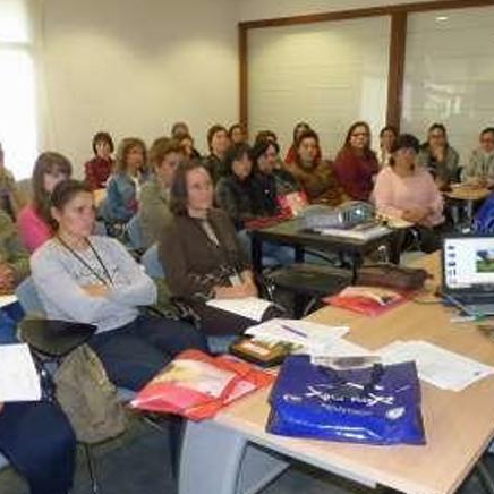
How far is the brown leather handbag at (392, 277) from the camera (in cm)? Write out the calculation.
Edges: (358, 271), (426, 281)
Physical span ~ 27.8 cm
Span in pixels = sqrt((426 - 358)**2 + (281 - 271)**2) = 69 px
Focal length ~ 610 px
Depth = focal length * physical span / span in pixels = 610 * 27.8 / 69 = 245.8 cm
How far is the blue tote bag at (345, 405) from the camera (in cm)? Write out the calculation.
Edges: (269, 396), (421, 406)
Physical span ~ 34.5 cm
Span in pixels = sqrt((421 - 269)**2 + (406 - 396)**2) = 152 px
Depth = focal length * physical span / span in pixels = 610 * 34.5 / 152 = 138.5 cm
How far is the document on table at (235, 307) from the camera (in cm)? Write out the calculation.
Edges: (206, 302), (264, 318)
Physical span ~ 26.2 cm
Span in pixels = sqrt((264 - 206)**2 + (318 - 302)**2) = 60 px
Depth = focal length * physical span / span in pixels = 610 * 26.2 / 60 = 266.4 cm
